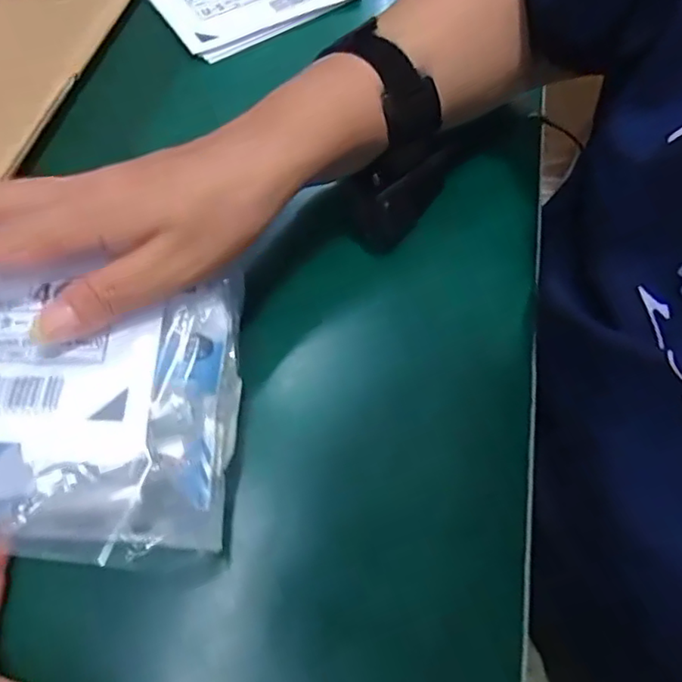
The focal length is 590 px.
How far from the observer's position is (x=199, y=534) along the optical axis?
0.25m

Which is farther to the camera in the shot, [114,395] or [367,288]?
[367,288]

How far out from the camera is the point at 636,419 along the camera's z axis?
24.9 cm

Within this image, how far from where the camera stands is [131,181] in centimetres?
22.9

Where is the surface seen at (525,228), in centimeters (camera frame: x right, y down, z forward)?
(10.6, -6.6, 35.0)

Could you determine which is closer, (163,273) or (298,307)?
(163,273)

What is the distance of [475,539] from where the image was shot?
11.38 inches

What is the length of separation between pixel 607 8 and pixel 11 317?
0.987 ft

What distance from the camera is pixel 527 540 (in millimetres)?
288

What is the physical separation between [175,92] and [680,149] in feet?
1.08

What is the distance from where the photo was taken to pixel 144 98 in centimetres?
40.8

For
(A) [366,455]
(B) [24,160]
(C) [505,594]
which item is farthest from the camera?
(B) [24,160]

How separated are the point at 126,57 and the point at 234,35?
0.08 m

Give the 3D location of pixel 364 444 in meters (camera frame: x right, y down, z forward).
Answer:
(0.011, 0.052, 0.313)

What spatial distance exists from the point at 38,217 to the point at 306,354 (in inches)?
6.04

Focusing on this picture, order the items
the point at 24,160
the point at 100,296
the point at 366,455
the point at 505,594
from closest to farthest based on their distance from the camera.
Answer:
the point at 100,296 < the point at 505,594 < the point at 366,455 < the point at 24,160

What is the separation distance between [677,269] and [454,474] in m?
0.14

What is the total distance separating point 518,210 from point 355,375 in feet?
0.47

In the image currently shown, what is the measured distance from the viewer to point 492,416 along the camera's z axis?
12.33 inches

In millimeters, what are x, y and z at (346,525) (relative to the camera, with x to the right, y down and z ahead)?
(2, 88, 295)

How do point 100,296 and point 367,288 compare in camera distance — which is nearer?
point 100,296

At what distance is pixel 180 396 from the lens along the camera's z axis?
24.3 cm

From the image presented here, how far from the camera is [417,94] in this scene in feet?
0.96
